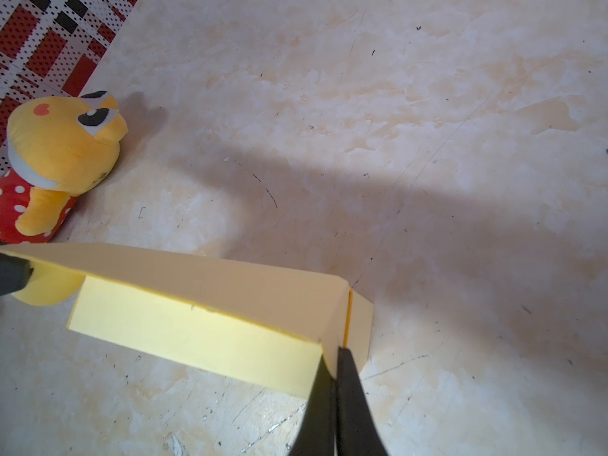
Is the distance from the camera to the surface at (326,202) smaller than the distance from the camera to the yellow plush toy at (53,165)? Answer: Yes
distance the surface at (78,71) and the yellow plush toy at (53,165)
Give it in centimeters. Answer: 29.5 centimeters
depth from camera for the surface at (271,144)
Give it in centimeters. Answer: 26.9 centimeters
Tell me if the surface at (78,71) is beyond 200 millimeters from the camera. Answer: Yes
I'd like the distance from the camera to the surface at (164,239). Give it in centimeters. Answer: 29.2 centimeters
